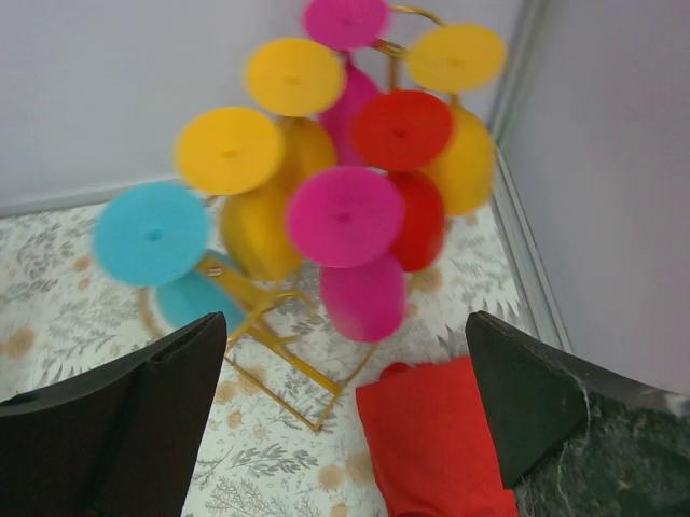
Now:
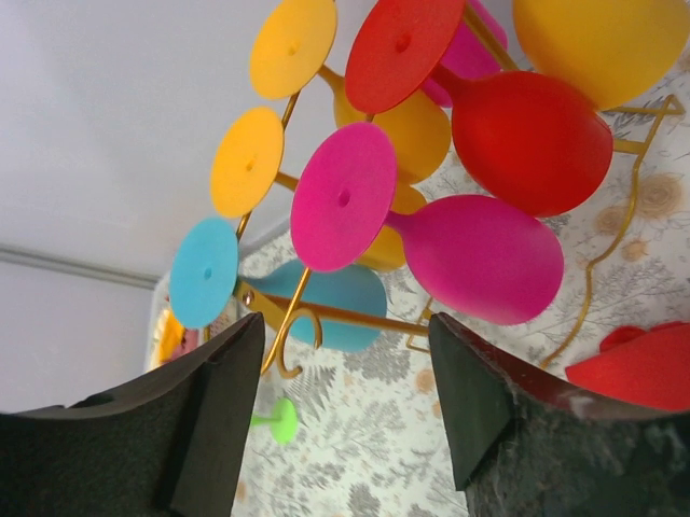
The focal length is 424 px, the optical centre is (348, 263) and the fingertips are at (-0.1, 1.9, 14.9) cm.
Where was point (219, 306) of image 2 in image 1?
[171, 273]
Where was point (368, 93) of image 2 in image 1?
[371, 149]
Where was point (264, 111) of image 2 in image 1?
[258, 115]
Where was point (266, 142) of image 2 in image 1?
[258, 142]
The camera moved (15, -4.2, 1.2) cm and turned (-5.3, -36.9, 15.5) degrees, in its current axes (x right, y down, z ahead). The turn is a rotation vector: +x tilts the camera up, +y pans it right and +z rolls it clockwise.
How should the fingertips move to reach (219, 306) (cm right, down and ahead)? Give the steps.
Match in image 1: (171, 273)
Lens distortion: small
With the camera's turn undone = (171, 273) rotated by (5.3, 36.9, -15.5) degrees = (456, 241)
Disparity in x = 456 - 219 = 237 px
Pixels from centre = 456 - 348 = 108 px
Depth = (focal length * move right - pixels from centre * move ahead) / disparity = (424 * 15 - 108 * 1.2) / 237 = (6360 - 129.6) / 237 = 6230.4 / 237 = 26.3 cm
Right of the camera = (x - centre x) * depth / focal length = (219 - 348) * 26.3 / 424 = -8.0 cm
Down from the camera = (y - centre y) * depth / focal length = (306 - 263) * 26.3 / 424 = 2.7 cm
From the fingertips = (right, down, depth) - fingertips = (-8.0, 2.7, 26.3) - (-0.1, 1.9, 14.9) = (-7.9, 0.8, 11.4) cm
If I closed now, would that point be between the fingertips? no
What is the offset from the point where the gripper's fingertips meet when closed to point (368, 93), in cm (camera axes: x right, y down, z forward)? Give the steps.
Match in image 1: (371, 149)
Lens distortion: small
With the camera's turn undone = (371, 149) rotated by (5.3, 36.9, -15.5) degrees = (652, 19)
Disparity in x = 652 - 368 = 284 px
Pixels from centre = 652 - 348 = 304 px
Depth = (focal length * move right - pixels from centre * move ahead) / disparity = (424 * 15 - 304 * 1.2) / 284 = (6360 - 364.8) / 284 = 5995.2 / 284 = 21.1 cm
Right of the camera = (x - centre x) * depth / focal length = (368 - 348) * 21.1 / 424 = 1.0 cm
Down from the camera = (y - centre y) * depth / focal length = (93 - 263) * 21.1 / 424 = -8.5 cm
From the fingertips = (right, down, depth) - fingertips = (1.0, -8.5, 21.1) - (-0.1, 1.9, 14.9) = (1.1, -10.4, 6.2) cm
If I closed now, would that point be between the fingertips? no
